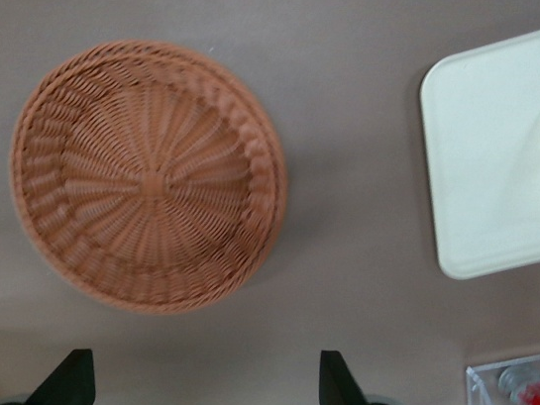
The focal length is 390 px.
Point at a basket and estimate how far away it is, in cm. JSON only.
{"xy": [149, 175], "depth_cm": 44.8}
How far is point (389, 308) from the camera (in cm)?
51.3
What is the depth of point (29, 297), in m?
0.512
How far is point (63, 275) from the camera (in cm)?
44.0
